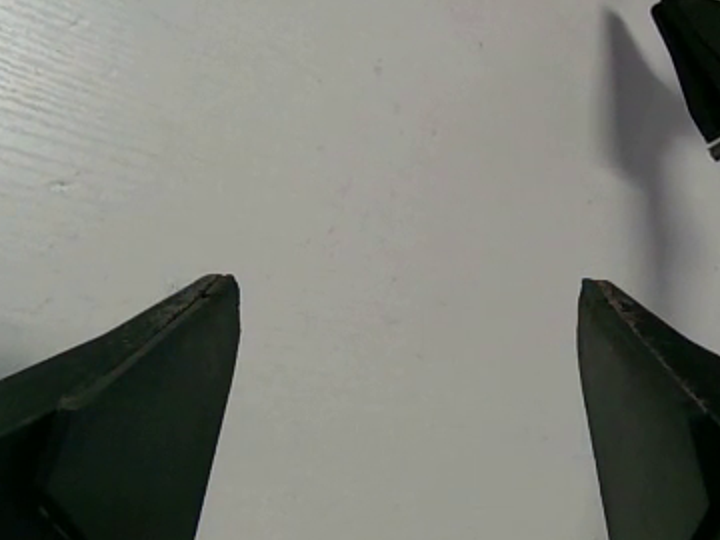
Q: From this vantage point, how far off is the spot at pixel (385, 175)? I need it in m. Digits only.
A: 0.315
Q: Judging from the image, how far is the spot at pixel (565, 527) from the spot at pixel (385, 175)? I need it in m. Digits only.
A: 0.240
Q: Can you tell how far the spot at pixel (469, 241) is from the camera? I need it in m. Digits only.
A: 0.357
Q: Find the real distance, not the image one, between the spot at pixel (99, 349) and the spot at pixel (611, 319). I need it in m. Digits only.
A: 0.073
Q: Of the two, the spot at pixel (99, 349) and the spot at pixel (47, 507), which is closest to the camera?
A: spot at pixel (47, 507)
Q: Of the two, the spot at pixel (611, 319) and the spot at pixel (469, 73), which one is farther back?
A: spot at pixel (469, 73)
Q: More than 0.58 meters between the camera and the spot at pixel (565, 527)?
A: no
